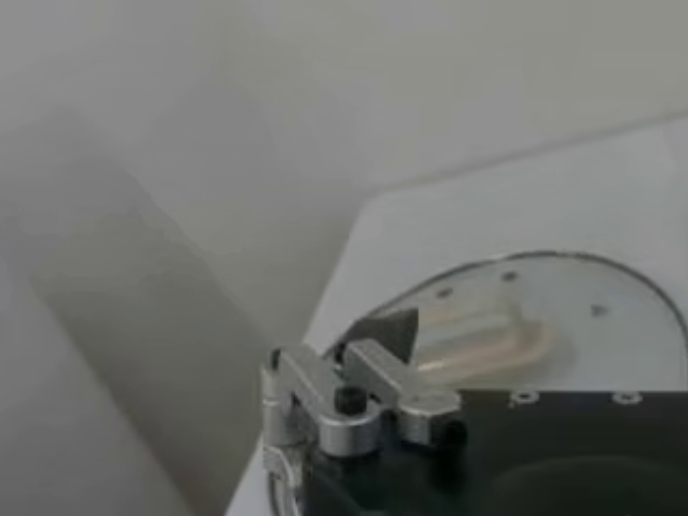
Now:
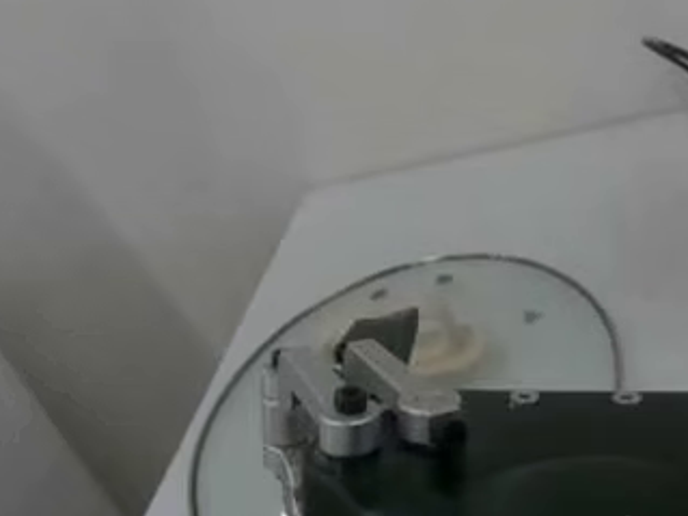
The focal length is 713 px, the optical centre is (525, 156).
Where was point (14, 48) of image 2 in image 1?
[90, 65]
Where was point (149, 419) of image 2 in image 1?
[221, 424]
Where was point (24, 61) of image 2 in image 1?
[100, 77]
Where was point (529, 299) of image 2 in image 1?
[596, 293]
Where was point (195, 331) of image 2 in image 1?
[263, 336]
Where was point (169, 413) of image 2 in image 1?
[240, 418]
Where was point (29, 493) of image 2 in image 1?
[113, 493]
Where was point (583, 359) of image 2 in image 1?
[653, 351]
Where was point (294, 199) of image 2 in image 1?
[356, 204]
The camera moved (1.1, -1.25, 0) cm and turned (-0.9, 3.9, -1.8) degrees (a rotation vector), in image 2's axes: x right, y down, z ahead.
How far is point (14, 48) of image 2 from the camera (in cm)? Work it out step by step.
Match in image 1: (90, 65)
Lens distortion: too large to triangulate
Depth ≈ 69.7 cm
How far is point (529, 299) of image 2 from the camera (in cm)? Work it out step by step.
Match in image 1: (596, 293)
Lens distortion: small
With the camera's turn undone = (596, 293) rotated by (0.9, -3.9, 1.8) degrees = (543, 282)
Parallax in y = 282 − 299 = -17 px
Pixels from centre = 282 − 156 = 126 px
Depth = (focal length × move down − pixels from centre × move ahead) / parallax = (713 × (-1.25) − 126 × 0) / (-17) = (-891.25 − 0) / (-17) = -891.25 / (-17) = 52.4 cm
